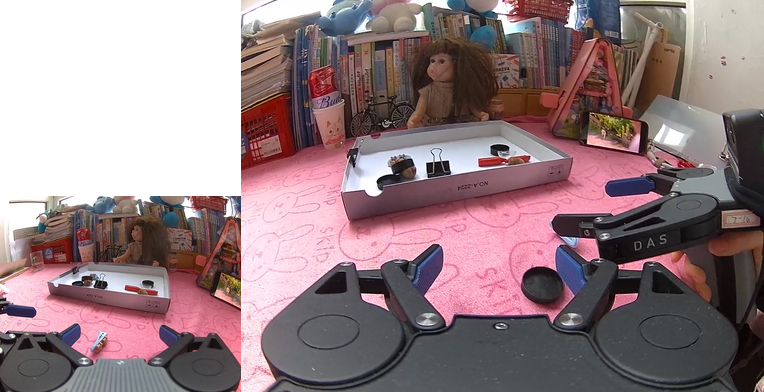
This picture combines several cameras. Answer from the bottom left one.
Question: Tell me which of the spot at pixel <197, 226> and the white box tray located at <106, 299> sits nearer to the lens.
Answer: The white box tray located at <106, 299> is closer.

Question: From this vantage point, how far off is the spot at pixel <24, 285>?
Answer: The depth is 37.3 cm.

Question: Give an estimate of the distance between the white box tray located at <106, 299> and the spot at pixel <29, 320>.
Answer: roughly 17.3 cm

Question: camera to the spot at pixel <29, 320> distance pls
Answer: It's 20.5 cm away.

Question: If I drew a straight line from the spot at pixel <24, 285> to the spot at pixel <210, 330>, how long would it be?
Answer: Estimated: 57.6 cm.

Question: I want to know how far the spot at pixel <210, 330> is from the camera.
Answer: Approximately 18.0 cm.

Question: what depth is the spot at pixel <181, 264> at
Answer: The camera is 50.2 cm from the spot at pixel <181, 264>.

